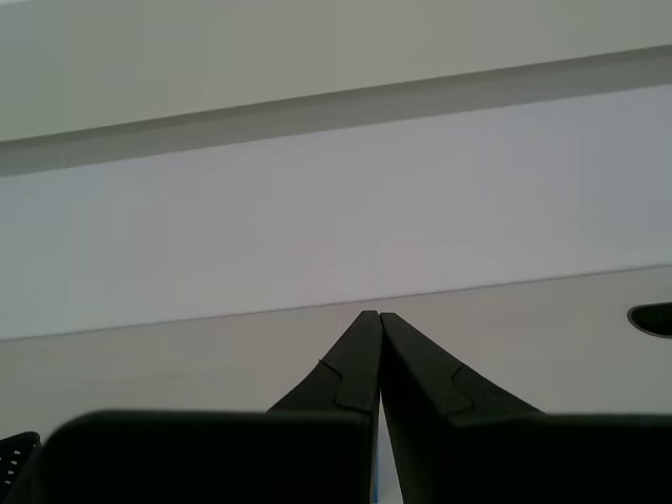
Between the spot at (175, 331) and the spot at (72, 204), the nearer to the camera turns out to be the spot at (72, 204).
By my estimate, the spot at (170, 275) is 54.2 cm from the camera.
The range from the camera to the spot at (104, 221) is 49.9 cm.
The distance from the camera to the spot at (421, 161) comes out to 45.7 cm.
